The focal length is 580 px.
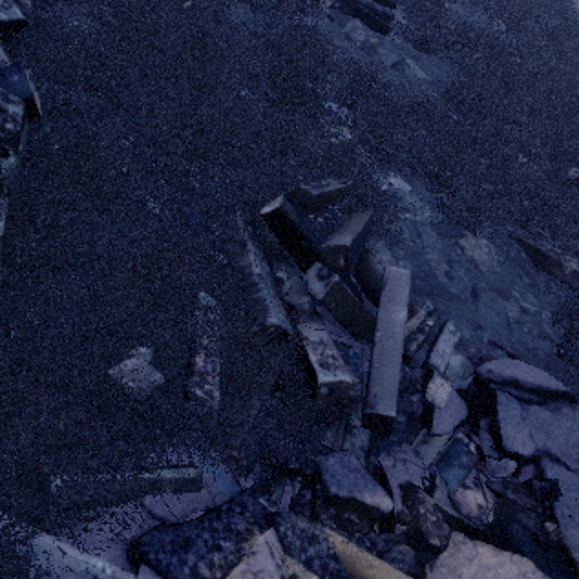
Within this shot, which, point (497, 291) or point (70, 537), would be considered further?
point (497, 291)

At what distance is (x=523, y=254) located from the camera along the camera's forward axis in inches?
254

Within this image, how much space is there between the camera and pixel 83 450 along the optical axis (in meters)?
2.42

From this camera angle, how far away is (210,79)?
516cm

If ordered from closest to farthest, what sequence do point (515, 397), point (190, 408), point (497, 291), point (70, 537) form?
point (70, 537) < point (190, 408) < point (515, 397) < point (497, 291)

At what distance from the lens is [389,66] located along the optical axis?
842cm

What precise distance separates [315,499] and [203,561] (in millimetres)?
745

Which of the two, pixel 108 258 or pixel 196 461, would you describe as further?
pixel 108 258

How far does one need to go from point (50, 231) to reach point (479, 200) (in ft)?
15.0

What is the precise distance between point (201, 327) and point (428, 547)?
171cm

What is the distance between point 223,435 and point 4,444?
104 centimetres

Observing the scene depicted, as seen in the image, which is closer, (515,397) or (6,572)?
(6,572)

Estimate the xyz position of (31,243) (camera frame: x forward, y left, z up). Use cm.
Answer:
(298, 133, 22)

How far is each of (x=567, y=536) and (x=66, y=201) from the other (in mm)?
3466

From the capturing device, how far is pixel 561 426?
14.2ft

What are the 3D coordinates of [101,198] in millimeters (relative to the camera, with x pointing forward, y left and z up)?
(3533, 1128, 512)

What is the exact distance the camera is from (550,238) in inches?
273

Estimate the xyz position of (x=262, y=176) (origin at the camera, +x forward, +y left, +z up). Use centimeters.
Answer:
(435, 22, 76)

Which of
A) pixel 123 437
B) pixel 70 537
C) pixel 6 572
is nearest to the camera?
pixel 6 572

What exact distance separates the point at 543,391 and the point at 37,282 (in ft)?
11.5

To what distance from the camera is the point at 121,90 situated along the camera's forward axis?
4528mm

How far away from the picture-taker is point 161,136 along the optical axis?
427 centimetres

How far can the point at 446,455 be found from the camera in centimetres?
376
